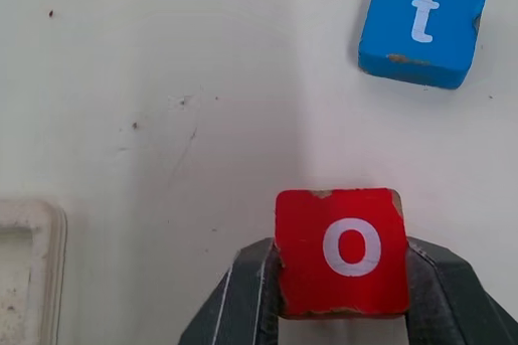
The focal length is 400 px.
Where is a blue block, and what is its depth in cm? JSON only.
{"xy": [420, 28], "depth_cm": 11.5}
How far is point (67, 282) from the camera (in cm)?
11.0
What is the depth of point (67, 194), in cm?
11.6
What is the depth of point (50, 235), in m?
0.111
